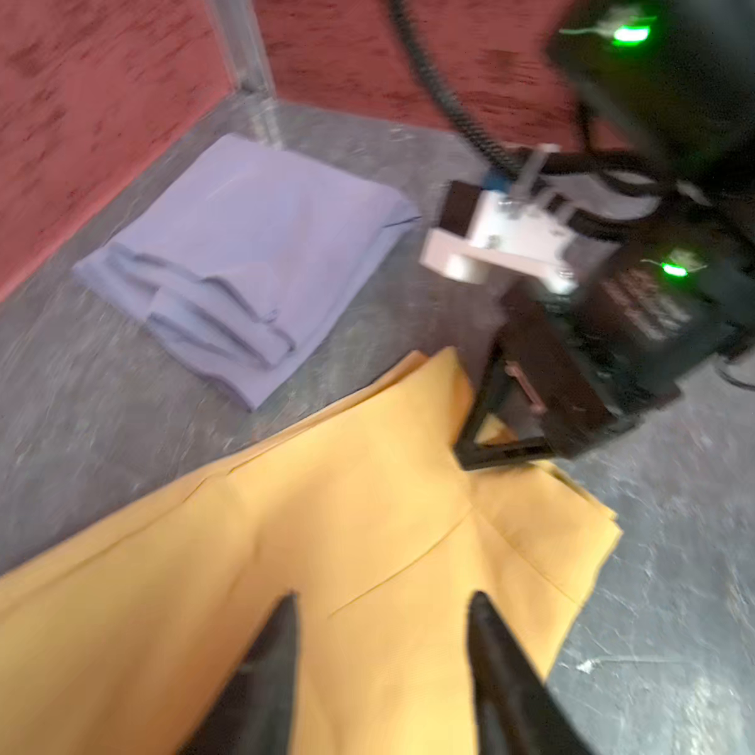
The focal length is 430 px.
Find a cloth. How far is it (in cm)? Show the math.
Position in the image: (251, 253)
Endpoints: (164, 345), (314, 160)
Size in the image = √((314 - 164)² + (345 - 160)²) = 238 px
True size ≈ 19.5 cm
Depth = focal length · true size / size in the image = 430 · 19.5 / 238 = 35.2 cm
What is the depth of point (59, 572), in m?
0.249
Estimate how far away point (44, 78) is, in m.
0.386
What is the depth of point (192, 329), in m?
0.312
